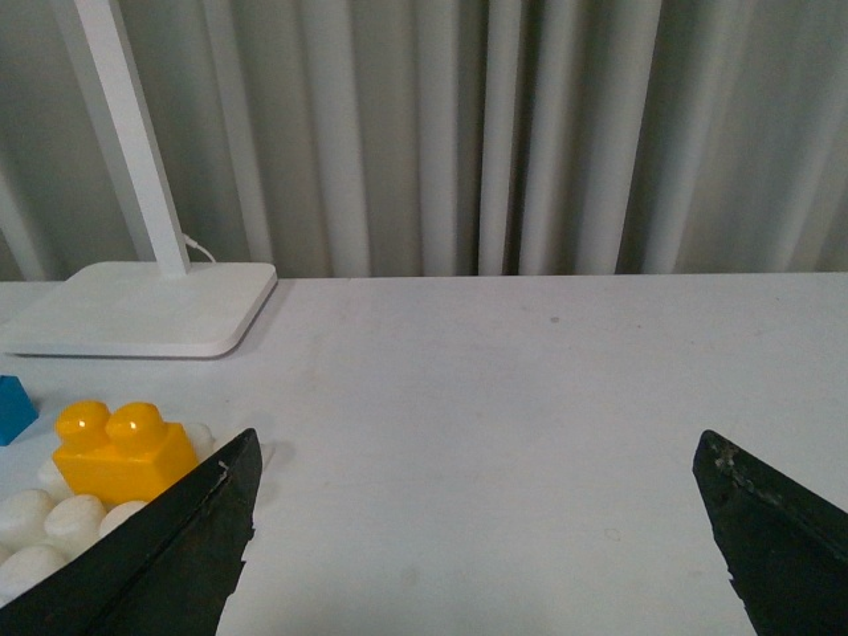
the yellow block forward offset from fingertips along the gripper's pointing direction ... 121 mm
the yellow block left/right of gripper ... left
